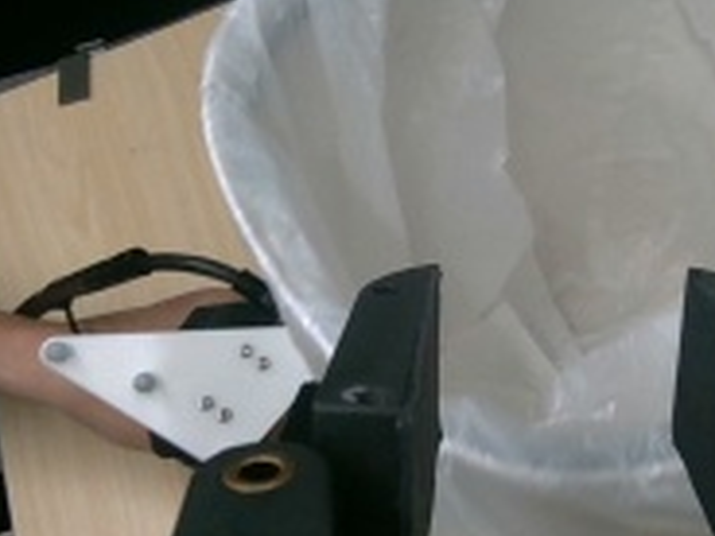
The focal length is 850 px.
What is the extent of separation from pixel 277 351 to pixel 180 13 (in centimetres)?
122.2

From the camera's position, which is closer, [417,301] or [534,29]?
[417,301]

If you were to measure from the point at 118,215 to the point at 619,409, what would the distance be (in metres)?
0.39

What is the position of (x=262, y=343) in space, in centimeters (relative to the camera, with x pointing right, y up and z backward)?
(-3.1, -2.5, -29.0)

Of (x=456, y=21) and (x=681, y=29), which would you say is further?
(x=681, y=29)

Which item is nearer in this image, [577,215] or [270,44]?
[270,44]

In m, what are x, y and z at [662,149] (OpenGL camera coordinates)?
(0.136, 0.053, -0.361)

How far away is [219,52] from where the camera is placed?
21.8cm

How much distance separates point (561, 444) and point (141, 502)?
323mm

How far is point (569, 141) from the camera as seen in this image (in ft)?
1.17

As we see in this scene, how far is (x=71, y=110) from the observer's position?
58.5 centimetres

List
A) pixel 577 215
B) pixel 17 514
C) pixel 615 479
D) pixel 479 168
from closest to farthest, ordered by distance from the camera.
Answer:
pixel 615 479, pixel 479 168, pixel 577 215, pixel 17 514

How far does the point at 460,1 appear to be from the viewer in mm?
263

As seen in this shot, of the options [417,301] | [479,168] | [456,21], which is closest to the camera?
[417,301]

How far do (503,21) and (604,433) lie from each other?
0.17 m

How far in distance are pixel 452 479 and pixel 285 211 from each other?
0.07 metres

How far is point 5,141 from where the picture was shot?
1.911 ft

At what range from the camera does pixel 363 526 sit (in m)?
0.08

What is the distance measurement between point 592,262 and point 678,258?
0.04 m

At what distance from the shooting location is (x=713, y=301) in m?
0.09

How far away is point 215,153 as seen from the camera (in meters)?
0.20

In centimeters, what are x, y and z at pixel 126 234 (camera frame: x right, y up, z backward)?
(-13.3, 1.9, -51.9)

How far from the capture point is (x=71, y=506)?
0.43m
